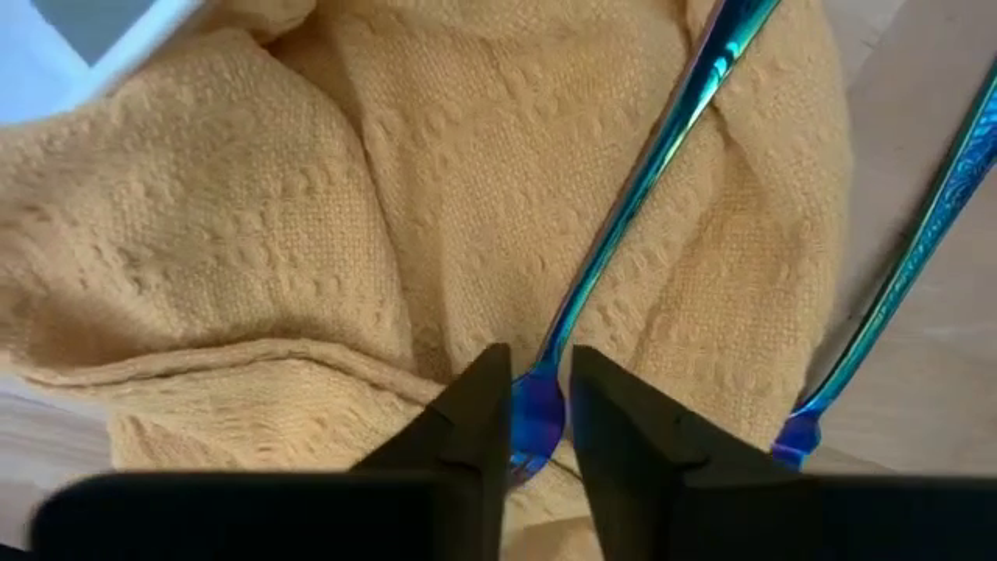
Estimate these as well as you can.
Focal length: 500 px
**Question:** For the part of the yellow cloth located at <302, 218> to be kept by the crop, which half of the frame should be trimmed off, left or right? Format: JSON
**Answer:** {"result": "right"}

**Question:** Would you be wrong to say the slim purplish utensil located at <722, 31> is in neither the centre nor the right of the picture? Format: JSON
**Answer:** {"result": "yes"}

